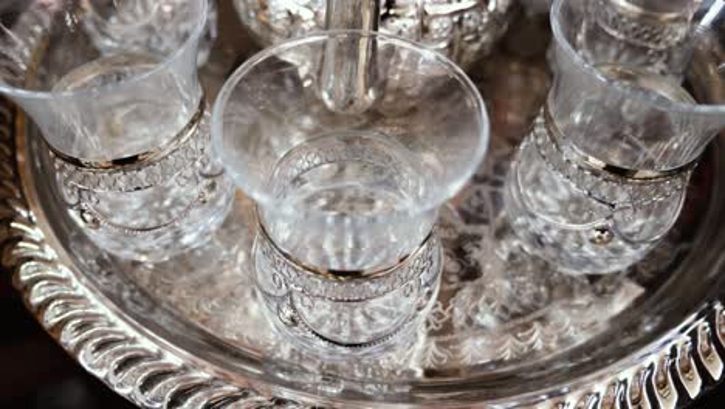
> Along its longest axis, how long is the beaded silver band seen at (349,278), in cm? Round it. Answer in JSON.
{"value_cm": 5}
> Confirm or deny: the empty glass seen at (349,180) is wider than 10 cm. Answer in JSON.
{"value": false}
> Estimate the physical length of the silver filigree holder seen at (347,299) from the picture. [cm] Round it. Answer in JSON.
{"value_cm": 5}
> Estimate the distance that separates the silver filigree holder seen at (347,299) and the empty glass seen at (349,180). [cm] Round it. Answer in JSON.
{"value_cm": 5}
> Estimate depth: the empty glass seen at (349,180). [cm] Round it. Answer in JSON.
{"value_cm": 42}
